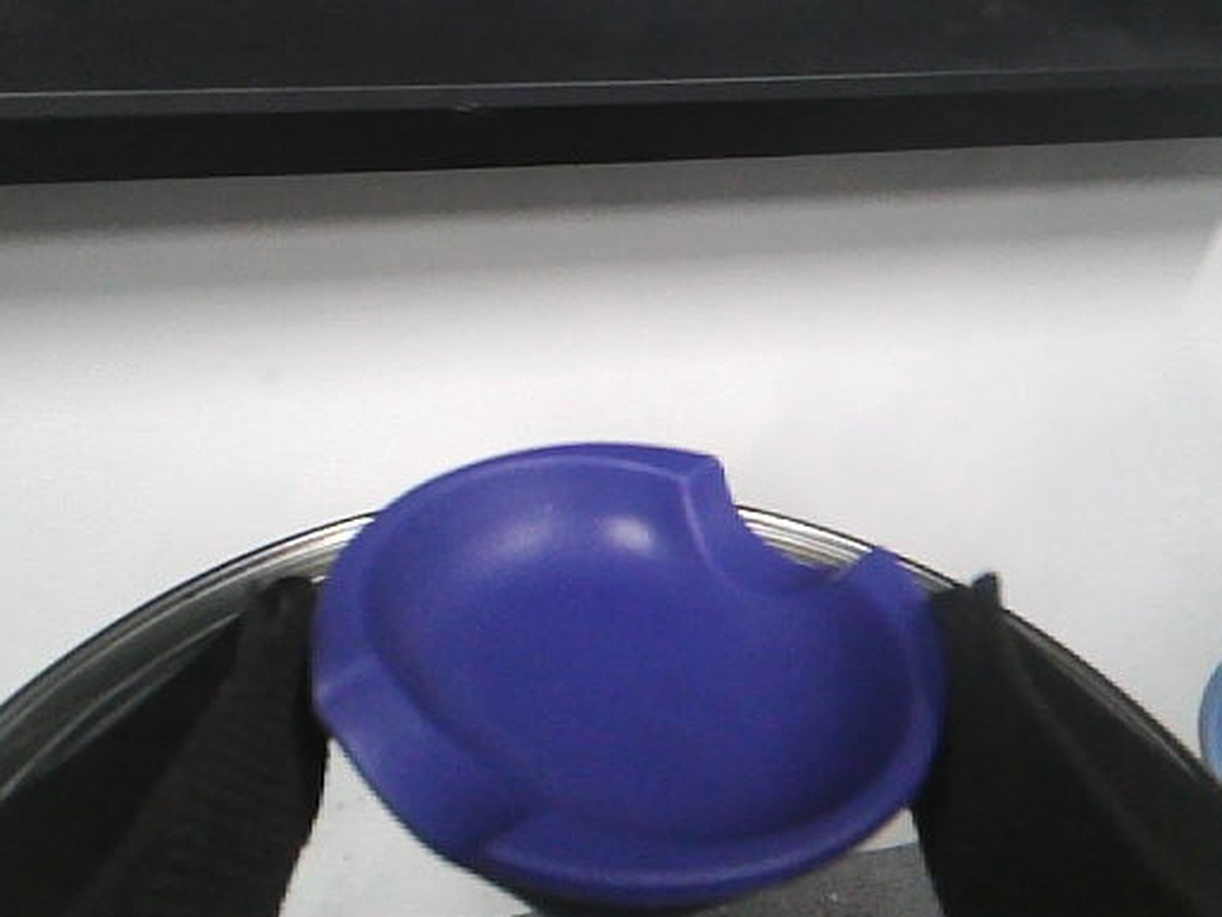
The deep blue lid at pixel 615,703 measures 5.5 cm across.
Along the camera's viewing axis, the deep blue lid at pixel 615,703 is 11.5 cm out.
